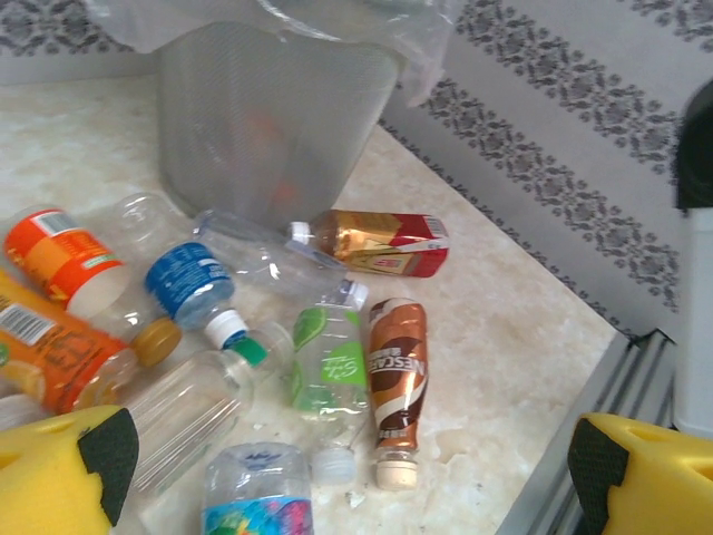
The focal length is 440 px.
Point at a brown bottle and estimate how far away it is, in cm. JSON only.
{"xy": [398, 373], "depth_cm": 37.5}
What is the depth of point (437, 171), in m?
0.808
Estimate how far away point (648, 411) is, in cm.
52.9
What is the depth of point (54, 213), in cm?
35.3
